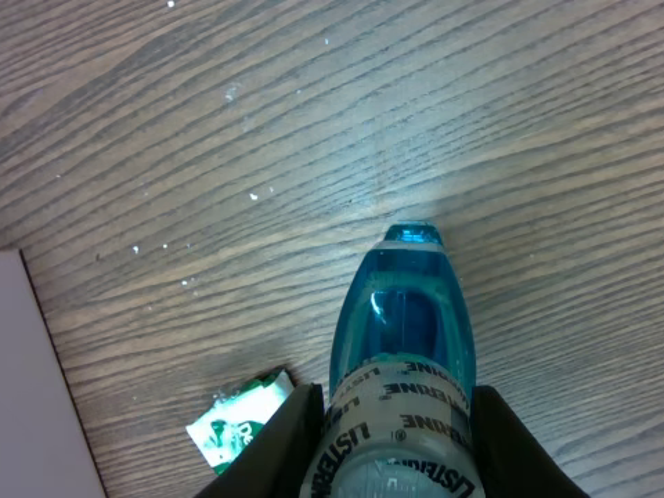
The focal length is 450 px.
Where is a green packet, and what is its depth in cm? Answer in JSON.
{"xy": [223, 430], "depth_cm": 22.9}
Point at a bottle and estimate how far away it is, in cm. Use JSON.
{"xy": [394, 443], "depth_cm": 6.9}
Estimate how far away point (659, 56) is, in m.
0.22
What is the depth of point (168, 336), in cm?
25.6
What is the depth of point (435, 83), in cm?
22.9
